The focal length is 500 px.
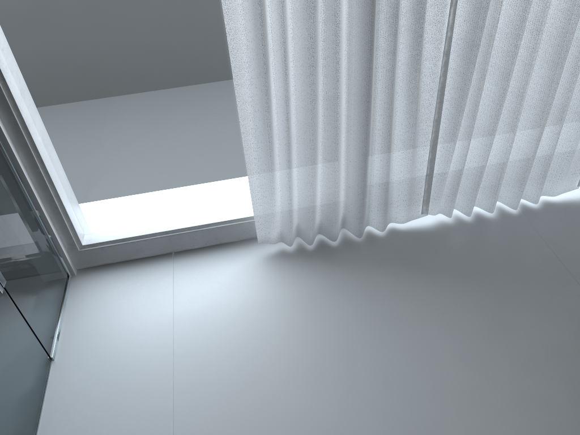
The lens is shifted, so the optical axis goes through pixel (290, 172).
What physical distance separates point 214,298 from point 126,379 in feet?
1.16

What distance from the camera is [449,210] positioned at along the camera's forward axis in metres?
1.83

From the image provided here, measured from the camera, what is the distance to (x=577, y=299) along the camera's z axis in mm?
1556

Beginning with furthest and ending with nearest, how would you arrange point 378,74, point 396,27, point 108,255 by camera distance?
point 108,255 > point 378,74 > point 396,27

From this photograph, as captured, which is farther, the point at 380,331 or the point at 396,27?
the point at 380,331

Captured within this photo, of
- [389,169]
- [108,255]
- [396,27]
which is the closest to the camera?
[396,27]

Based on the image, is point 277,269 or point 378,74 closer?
point 378,74

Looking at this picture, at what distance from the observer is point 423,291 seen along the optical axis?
1.62 m

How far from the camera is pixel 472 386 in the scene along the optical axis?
136 centimetres

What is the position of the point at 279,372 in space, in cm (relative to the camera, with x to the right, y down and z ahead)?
(-3, 57, 143)

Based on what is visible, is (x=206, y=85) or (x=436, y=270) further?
(x=436, y=270)

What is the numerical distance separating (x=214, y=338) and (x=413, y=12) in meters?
1.11

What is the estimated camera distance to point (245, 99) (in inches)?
56.1

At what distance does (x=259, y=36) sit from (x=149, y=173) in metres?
0.65

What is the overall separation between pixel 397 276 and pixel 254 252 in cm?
51

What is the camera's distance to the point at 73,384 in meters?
1.44

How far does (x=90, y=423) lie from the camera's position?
1.35 meters

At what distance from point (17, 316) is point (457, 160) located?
141 centimetres

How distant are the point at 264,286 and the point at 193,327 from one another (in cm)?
26

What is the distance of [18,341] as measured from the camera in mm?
1316

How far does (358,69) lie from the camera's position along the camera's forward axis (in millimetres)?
1415

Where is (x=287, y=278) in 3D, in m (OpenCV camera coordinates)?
(-0.01, 0.36, 1.69)

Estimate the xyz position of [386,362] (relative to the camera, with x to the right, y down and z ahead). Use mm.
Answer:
(275, 542, 1433)
